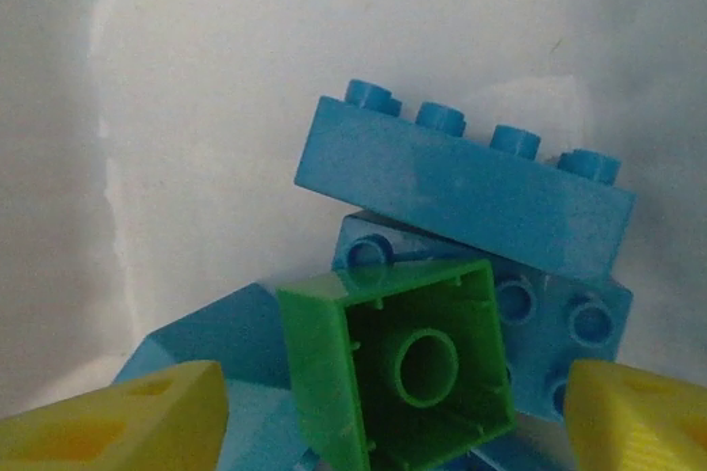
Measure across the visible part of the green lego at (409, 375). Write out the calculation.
True span ≈ 3.9 cm
Endpoints: (294, 394), (503, 360)
Apparent span = √((503 - 294)² + (394 - 360)²) = 212 px
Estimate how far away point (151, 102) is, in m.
0.14
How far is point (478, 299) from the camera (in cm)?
9.4
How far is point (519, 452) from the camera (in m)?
0.12
